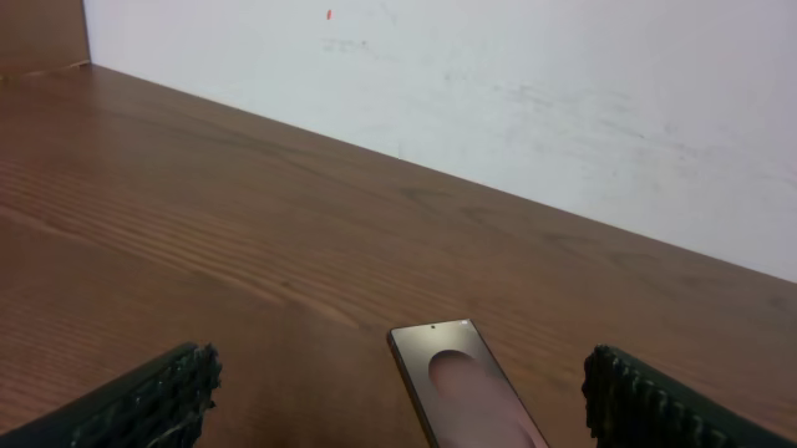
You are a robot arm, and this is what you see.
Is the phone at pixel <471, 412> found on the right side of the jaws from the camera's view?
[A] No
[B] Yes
[B] Yes
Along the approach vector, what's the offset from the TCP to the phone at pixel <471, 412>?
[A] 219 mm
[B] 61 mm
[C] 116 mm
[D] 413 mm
[C] 116 mm
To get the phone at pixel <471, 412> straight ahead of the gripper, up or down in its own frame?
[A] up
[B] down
[B] down
